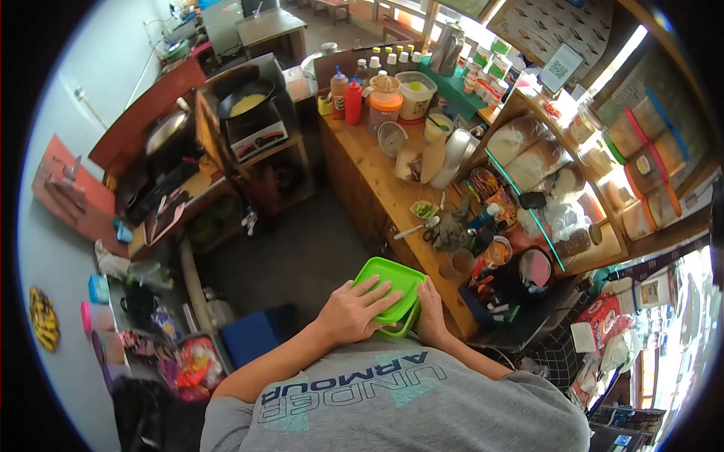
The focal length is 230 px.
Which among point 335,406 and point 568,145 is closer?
point 335,406

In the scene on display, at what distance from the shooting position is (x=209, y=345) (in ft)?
2.541

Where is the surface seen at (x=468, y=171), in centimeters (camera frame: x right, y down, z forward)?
(34.6, -22.5, 77.9)

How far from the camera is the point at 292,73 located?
116.5cm

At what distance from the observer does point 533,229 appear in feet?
1.960

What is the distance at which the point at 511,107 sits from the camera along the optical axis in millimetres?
463

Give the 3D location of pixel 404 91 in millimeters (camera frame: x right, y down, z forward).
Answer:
(125, -576, 811)

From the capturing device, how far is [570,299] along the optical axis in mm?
501

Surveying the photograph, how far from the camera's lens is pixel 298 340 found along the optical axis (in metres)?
0.337

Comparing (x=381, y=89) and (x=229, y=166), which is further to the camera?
(x=229, y=166)

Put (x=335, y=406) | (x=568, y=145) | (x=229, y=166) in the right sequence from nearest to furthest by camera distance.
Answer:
(x=335, y=406), (x=568, y=145), (x=229, y=166)

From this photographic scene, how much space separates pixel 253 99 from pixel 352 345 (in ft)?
3.828

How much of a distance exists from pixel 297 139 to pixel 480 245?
3.187 ft

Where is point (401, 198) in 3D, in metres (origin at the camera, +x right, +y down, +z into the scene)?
(0.098, -0.126, 0.834)

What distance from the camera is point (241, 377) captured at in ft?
0.942

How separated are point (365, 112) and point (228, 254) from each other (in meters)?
1.267

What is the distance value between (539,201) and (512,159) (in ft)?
0.506

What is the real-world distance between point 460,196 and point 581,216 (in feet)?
1.546

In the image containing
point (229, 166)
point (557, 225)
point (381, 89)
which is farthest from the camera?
point (229, 166)

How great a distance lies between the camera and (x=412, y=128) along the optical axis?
3.121ft

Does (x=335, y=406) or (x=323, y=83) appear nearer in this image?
(x=335, y=406)

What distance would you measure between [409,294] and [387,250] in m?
0.624

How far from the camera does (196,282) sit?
116.6 centimetres
